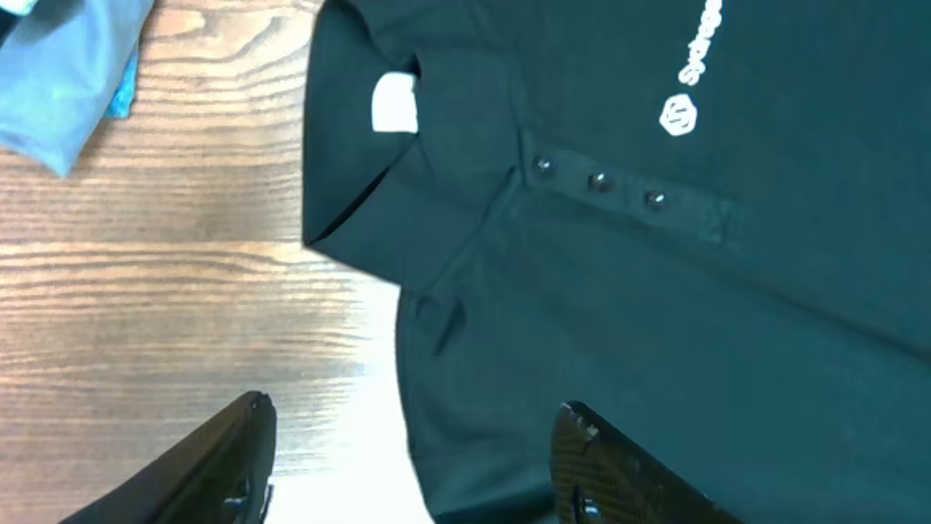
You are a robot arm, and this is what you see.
**what depth is the white neck tag at
I need it in mm.**
Roughly 284 mm.

**find the forward offset of the shirt near (643,216) from the fingertips along the tool axis
I need it in mm.**
Roughly 198 mm.

